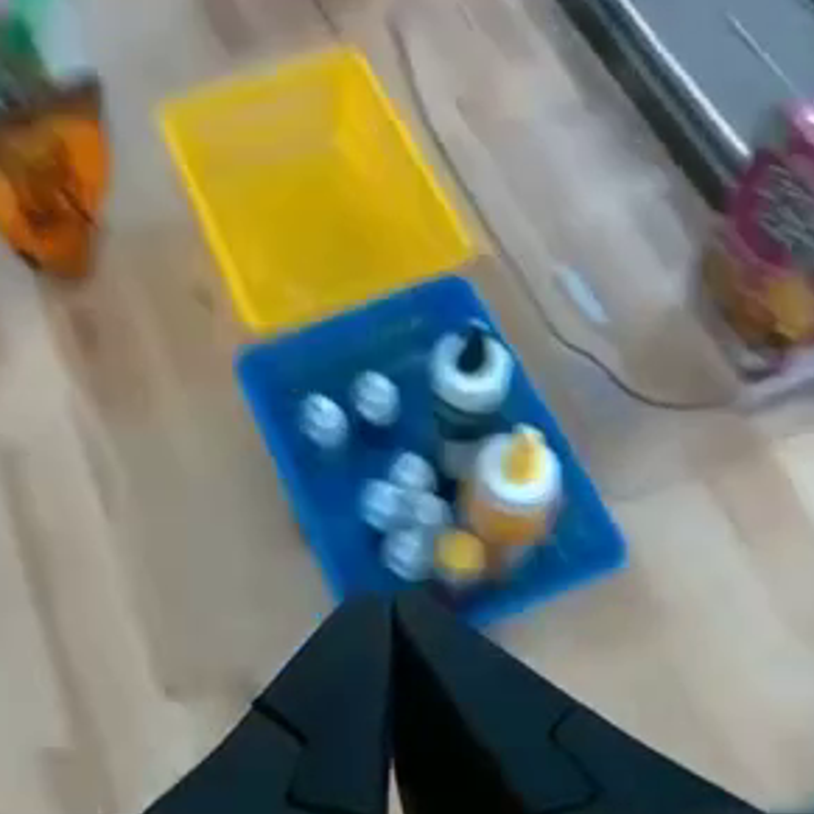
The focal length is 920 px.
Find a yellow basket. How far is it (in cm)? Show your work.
Position in the image: (325, 208)
Edges: (205, 228), (412, 142)
Size in the image = √((412 - 205)² + (228 - 142)²) = 224 px
True size ≈ 12.1 cm
Distance = focal length × true size / size in the image = 920 × 12.1 / 224 = 49.7 cm
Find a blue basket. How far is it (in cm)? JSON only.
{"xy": [381, 337], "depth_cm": 42.1}
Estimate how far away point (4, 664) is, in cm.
40.9
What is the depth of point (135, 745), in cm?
39.2
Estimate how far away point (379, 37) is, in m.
0.564
